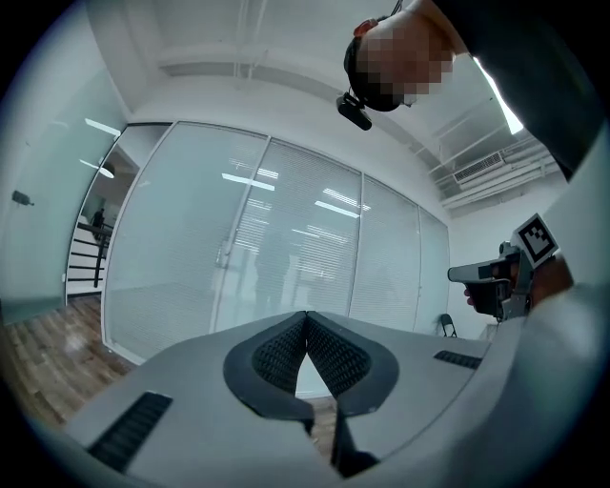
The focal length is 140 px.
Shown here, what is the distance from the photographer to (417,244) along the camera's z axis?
149.6 centimetres

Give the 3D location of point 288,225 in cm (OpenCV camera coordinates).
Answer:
(-11.7, -13.0, 107.6)

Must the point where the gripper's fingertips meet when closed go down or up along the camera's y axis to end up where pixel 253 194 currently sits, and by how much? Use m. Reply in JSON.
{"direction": "up", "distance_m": 0.415}

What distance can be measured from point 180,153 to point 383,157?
2.219 meters

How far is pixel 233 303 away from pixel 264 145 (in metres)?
1.311

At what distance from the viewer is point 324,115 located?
141.4 centimetres

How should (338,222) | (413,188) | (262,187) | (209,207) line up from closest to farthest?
(209,207)
(262,187)
(338,222)
(413,188)

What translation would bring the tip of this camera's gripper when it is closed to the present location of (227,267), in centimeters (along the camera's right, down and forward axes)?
(-52.4, 11.4, 79.1)

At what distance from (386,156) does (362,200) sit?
935 millimetres

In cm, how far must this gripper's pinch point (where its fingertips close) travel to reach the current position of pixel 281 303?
95.8

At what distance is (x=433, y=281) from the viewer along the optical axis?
1.503 meters

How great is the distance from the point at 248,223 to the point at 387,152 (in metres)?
1.997

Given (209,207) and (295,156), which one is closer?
(209,207)

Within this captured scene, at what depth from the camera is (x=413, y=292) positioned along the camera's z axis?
4.445 feet

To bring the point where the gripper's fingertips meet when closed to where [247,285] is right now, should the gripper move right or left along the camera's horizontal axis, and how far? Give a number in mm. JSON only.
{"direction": "left", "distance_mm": 392}

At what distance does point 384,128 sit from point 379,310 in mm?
2488

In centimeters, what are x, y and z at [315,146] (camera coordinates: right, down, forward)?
(11.1, -95.7, 127.3)

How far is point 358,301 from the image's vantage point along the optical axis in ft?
3.750

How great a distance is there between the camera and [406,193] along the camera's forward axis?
1.581 meters

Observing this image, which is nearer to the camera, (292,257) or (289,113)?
(292,257)

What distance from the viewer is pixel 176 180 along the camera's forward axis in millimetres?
857

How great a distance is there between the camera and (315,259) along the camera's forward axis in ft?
3.601

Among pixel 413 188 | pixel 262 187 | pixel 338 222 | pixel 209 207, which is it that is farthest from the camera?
pixel 413 188

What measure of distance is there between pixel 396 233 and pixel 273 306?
4.613 ft

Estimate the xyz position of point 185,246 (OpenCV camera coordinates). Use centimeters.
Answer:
(-81.4, 2.6, 83.0)

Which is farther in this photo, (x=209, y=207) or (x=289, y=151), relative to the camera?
(x=289, y=151)

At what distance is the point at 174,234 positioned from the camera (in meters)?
0.814
